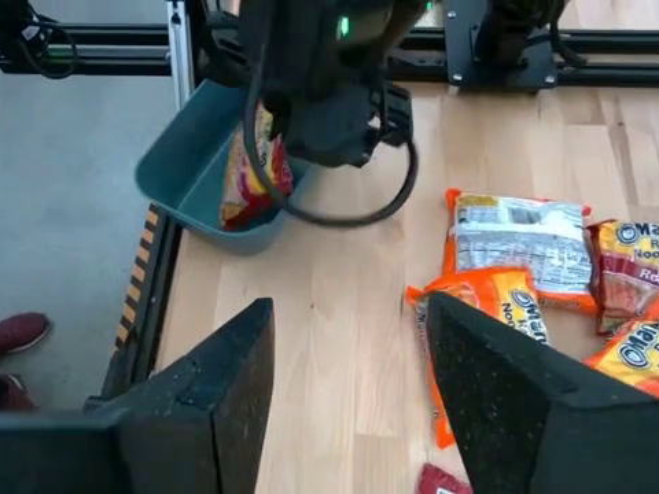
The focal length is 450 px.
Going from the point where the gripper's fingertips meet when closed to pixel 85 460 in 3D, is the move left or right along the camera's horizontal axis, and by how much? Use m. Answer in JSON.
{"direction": "left", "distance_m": 0.025}

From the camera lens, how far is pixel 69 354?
1180mm

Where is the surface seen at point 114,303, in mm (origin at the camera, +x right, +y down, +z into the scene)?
(-619, 164, 1237)

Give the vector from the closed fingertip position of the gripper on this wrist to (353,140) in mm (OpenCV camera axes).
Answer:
(11, -91, 192)

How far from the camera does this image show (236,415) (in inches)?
2.78

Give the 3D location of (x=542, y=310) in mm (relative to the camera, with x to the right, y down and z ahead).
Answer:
(205, 62, 438)

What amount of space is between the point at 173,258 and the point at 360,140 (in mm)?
260

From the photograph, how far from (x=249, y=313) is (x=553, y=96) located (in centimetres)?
57.3

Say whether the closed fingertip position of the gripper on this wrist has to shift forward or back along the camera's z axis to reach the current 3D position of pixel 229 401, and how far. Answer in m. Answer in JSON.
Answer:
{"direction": "back", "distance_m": 0.043}

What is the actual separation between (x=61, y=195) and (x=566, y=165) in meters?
1.44

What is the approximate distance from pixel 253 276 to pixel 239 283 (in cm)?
1.6

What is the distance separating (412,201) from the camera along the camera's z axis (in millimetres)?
490

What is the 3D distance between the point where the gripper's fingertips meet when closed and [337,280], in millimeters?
342

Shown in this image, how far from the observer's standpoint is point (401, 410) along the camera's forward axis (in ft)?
1.31

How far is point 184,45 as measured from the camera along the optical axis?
18.94 inches

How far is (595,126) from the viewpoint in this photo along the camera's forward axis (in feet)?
1.74

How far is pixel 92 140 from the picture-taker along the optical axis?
58.12 inches

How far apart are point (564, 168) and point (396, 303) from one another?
0.828ft

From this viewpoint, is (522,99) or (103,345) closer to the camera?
(522,99)

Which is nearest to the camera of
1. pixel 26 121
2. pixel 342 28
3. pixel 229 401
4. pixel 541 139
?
pixel 229 401

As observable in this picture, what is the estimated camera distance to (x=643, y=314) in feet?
1.34

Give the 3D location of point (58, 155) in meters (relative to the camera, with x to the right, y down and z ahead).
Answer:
(-0.925, -0.311, 1.452)

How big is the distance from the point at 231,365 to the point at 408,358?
1.213ft

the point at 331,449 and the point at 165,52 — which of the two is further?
the point at 165,52

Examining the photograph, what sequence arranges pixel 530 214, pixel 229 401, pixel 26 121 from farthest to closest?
1. pixel 26 121
2. pixel 530 214
3. pixel 229 401

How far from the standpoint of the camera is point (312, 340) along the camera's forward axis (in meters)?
0.42
